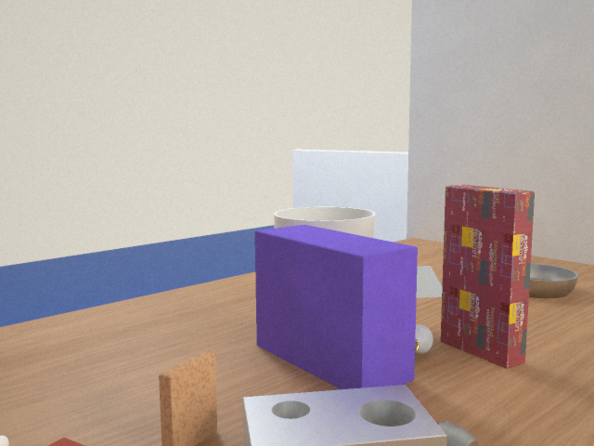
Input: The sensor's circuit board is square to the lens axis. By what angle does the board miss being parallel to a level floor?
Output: Roughly 81 deg.
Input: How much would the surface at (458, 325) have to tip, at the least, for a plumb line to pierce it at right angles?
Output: Roughly 90 deg.
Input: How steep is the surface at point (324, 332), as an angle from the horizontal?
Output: Roughly 90 deg.
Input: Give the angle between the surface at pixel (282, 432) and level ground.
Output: Roughly 0 deg.
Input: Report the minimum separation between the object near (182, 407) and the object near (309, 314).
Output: Roughly 9.9 cm.
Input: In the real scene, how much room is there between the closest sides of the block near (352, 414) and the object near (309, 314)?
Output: Roughly 3.9 cm.
